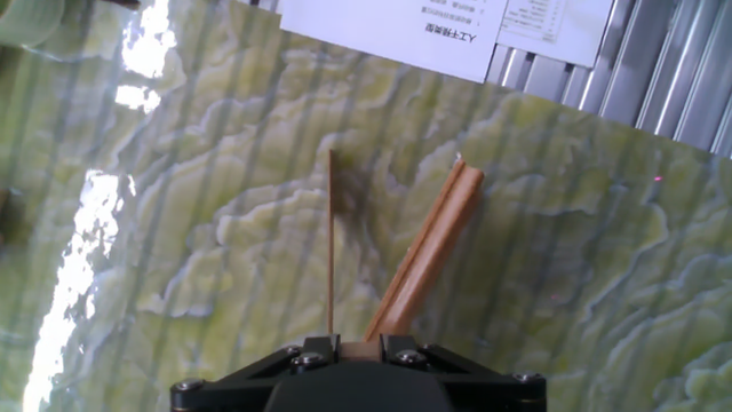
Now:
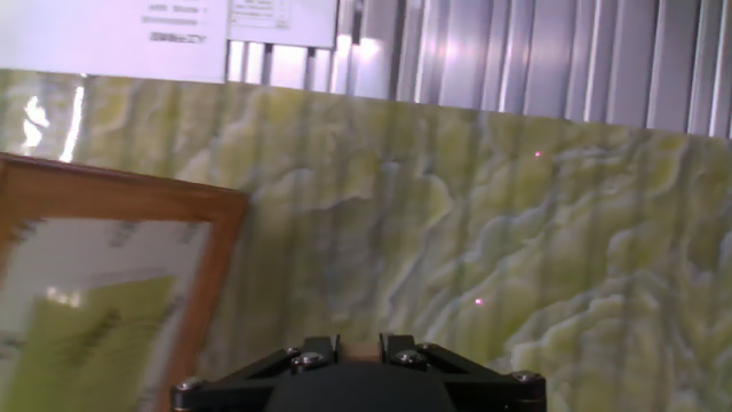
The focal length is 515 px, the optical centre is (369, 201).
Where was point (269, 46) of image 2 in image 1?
[531, 56]
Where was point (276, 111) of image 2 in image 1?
[524, 116]
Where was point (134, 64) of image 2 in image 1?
[406, 50]
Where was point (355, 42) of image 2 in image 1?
[611, 67]
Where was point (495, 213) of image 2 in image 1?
[705, 250]
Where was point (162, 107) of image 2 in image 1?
[422, 94]
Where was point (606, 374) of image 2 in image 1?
out of view
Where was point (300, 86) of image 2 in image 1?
[552, 97]
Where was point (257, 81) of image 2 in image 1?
[513, 86]
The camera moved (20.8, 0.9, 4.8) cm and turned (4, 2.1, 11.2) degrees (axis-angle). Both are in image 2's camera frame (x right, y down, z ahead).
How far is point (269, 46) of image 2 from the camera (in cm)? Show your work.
Same point in image 1: (531, 56)
Lens distortion: small
With the camera's turn undone = (531, 56) rotated by (-4, -2.1, -11.2) degrees = (481, 69)
Shift in x = 481 - 269 = 212 px
Pixels from centre = 481 - 369 = 112 px
Depth = (focal length * move right - pixels from centre * move ahead) / shift = (515 * 20.8 - 112 * 4.8) / 212 = (10712 - 537.6) / 212 = 10174.4 / 212 = 48.0 cm
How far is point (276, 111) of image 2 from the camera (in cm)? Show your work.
Same point in image 1: (524, 116)
Lens distortion: small
With the camera's turn undone = (524, 116) rotated by (-4, -2.1, -11.2) degrees = (487, 127)
Shift in x = 487 - 276 = 211 px
Pixels from centre = 487 - 369 = 118 px
Depth = (focal length * move right - pixels from centre * move ahead) / shift = (515 * 20.8 - 118 * 4.8) / 211 = (10712 - 566.4) / 211 = 10145.6 / 211 = 48.1 cm
